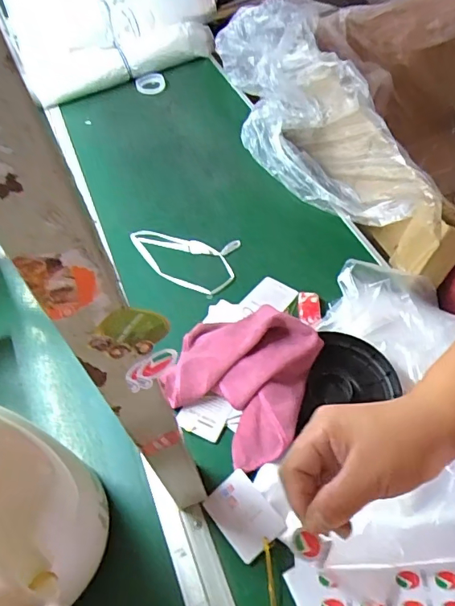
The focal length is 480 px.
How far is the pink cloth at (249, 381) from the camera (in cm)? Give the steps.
Opposite edges: (314, 330), (234, 467)
True size ≈ 17.1 cm
Apparent size = sqrt((314 - 234)^2 + (467 - 330)^2) = 159 px
Depth = focal length * true size / apparent size = 480 * 17.1 / 159 = 51.6 cm
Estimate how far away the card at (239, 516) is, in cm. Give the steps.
Opposite edges: (213, 491), (263, 551)
True size ≈ 7.4 cm
Apparent size = sqrt((263 - 213)^2 + (551 - 491)^2) = 78 px
Depth = focal length * true size / apparent size = 480 * 7.4 / 78 = 45.5 cm
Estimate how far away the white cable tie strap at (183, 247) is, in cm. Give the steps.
Opposite edges: (130, 235), (240, 247)
True size ≈ 15.4 cm
Apparent size = sqrt((240 - 130)^2 + (247 - 235)^2) = 111 px
Depth = focal length * true size / apparent size = 480 * 15.4 / 111 = 66.6 cm
